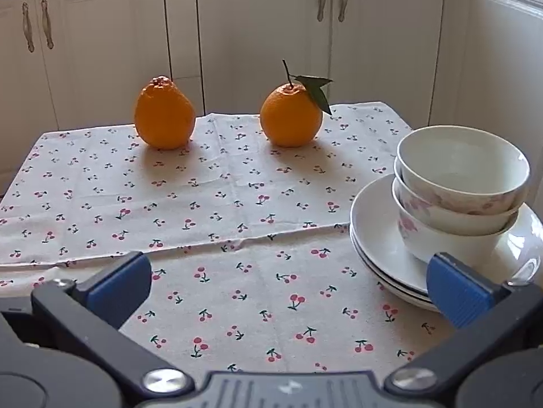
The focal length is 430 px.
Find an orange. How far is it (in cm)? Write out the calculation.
Position in the image: (166, 118)
Edges: (140, 93), (188, 140)
Size in pixels = √((188 - 140)² + (140 - 93)²) = 67 px
Physical size ≈ 8.9 cm
Depth = focal length · physical size / size in pixels = 430 · 8.9 / 67 = 57.1 cm
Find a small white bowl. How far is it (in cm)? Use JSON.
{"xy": [425, 241], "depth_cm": 31.2}
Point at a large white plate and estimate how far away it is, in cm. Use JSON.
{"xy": [520, 252], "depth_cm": 33.7}
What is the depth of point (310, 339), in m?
0.299
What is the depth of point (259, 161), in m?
0.532
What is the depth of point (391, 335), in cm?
30.1
